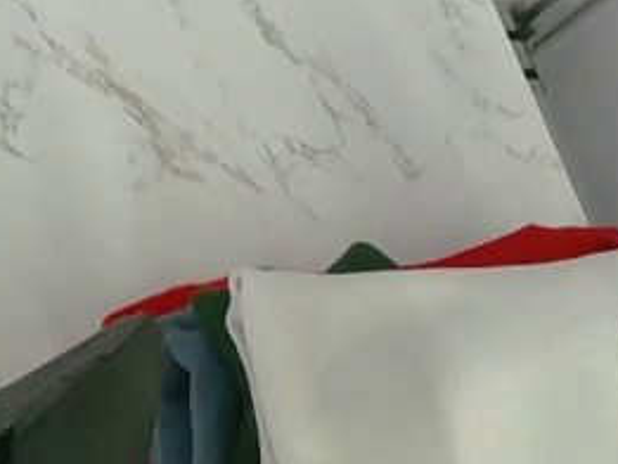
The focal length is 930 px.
Could you tell me how far apart the point at (x=531, y=245) and the point at (x=332, y=29) really are? Use cm. Number only. Answer: 18.0
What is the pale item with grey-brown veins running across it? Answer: A marble-patterned surface.
How distant is the point at (x=337, y=145) from the point at (x=183, y=278)? Use cm. Number only. Answer: 11.6
Is the point at (x=531, y=245) less than 20 centimetres from the camera? Write 1 for yes and 0 for no. Answer: 0
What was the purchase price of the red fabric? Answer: The photograph cannot show this.
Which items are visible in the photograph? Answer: White, red, green and blue fabrics are visible on a pale marble-patterned surface, with part of a dark object at the lower left.
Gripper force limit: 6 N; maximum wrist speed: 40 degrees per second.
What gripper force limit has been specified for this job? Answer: The specified gripper force limit is 6 N.
